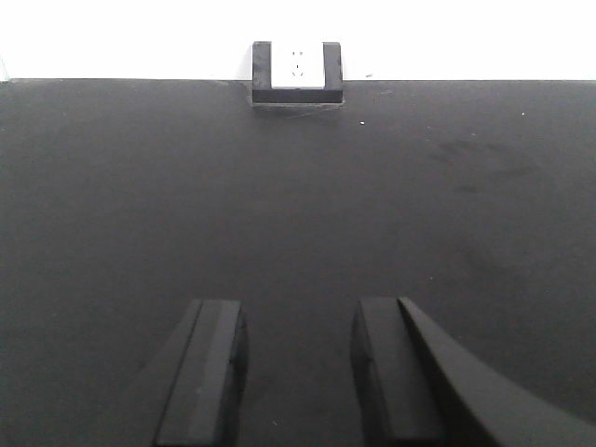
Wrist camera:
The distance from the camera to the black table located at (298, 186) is 56 centimeters.
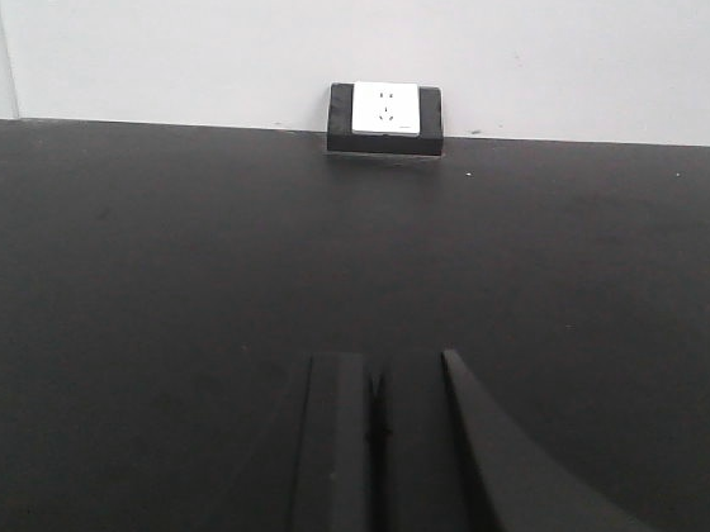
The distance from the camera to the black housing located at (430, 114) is 78 centimeters.
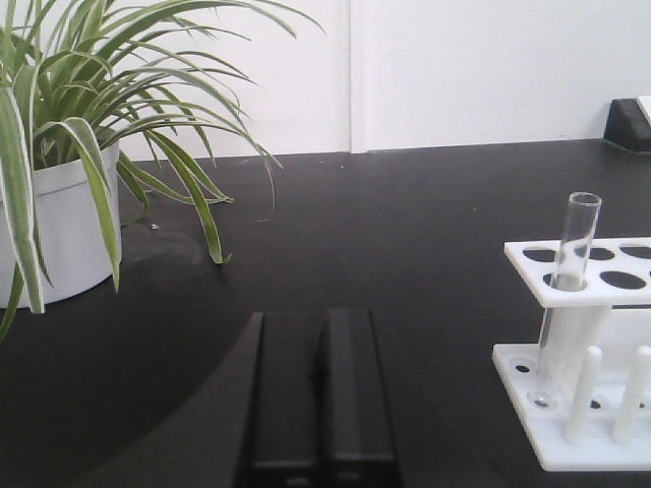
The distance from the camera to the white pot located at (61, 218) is 43 centimeters.
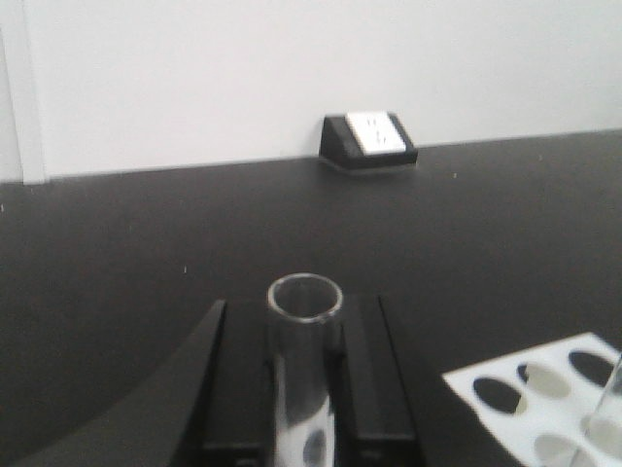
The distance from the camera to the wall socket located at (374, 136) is 79 centimeters.
